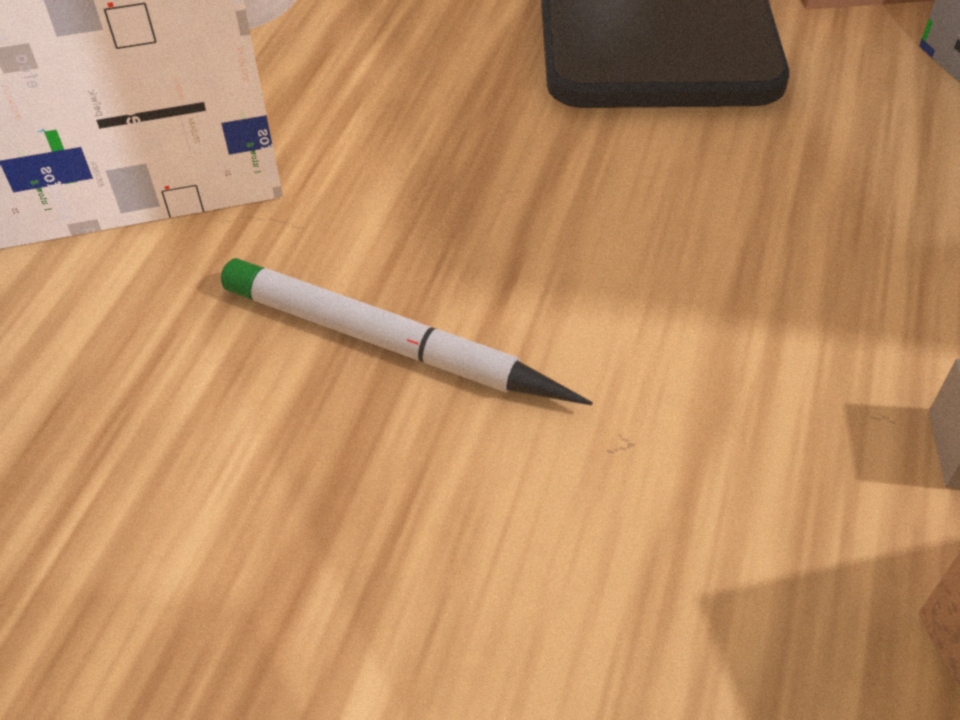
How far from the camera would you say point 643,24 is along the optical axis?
0.32 metres

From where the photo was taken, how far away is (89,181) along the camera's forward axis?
26.3 cm

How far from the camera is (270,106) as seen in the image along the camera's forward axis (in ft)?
1.01

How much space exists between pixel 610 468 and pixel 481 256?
2.70 inches

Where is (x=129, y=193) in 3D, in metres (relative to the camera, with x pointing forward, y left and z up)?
(0.269, 0.087, 0.041)

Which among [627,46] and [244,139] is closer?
[244,139]

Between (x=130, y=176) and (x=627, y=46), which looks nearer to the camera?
(x=130, y=176)

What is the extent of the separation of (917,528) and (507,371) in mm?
90

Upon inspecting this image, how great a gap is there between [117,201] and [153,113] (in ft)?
0.09

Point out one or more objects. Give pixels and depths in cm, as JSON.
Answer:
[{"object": "pen", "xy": [391, 331], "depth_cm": 24.4}]

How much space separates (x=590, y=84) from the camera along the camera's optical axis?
0.30 metres

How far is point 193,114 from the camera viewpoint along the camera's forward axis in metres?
0.26

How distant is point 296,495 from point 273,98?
0.13 m

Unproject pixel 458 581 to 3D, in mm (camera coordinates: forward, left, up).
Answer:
(213, 4, -44)

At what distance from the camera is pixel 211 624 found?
20.8 cm

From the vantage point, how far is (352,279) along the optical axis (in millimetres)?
264

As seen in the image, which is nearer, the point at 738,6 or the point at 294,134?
the point at 294,134

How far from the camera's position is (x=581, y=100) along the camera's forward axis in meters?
0.30
